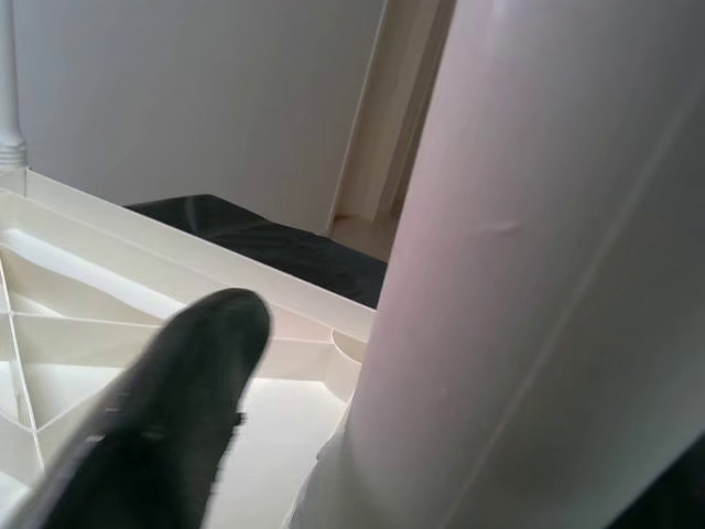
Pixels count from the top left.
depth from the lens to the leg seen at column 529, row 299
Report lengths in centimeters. 5.3 centimeters
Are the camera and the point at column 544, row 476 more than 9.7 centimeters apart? no
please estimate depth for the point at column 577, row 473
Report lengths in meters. 0.061 meters
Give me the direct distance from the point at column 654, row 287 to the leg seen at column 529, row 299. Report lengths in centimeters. 1.3 centimeters
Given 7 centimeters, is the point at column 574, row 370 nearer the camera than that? yes
